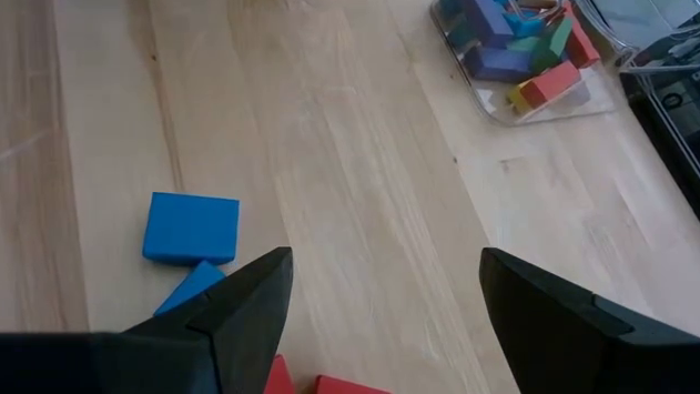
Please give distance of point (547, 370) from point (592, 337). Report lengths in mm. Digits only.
17
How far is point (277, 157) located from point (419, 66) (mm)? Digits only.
156
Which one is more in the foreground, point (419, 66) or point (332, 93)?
point (332, 93)
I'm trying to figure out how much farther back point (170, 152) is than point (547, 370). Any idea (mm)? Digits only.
118
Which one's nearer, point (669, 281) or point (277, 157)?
point (277, 157)
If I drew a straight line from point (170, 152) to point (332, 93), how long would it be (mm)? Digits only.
113
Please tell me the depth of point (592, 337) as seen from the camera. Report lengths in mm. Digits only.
61
